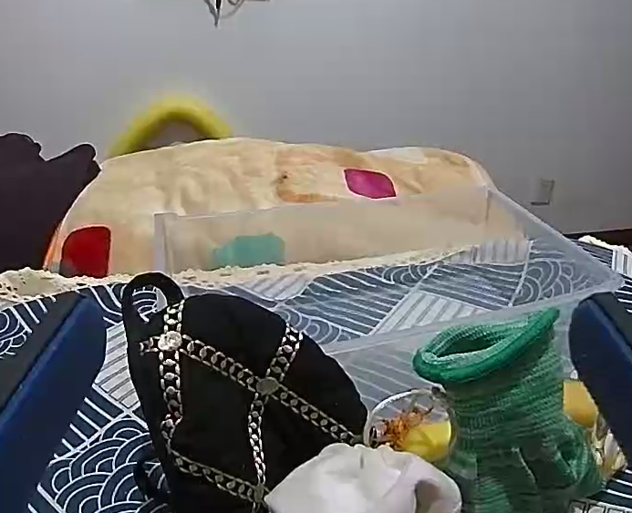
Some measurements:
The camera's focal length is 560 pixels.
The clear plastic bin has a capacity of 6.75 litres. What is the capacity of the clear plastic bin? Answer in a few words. 6.75 litres
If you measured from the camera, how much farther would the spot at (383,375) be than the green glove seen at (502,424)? ~77 millimeters.
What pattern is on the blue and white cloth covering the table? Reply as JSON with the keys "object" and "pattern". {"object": "tablecloth", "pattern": "curved arcs and straight stripes"}
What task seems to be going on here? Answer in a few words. Picking up or sorting items
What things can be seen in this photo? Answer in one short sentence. There is a black bag, a green knitted item, a white cloth, a clear plastic bin, a patterned tablecloth and a cream blanket.
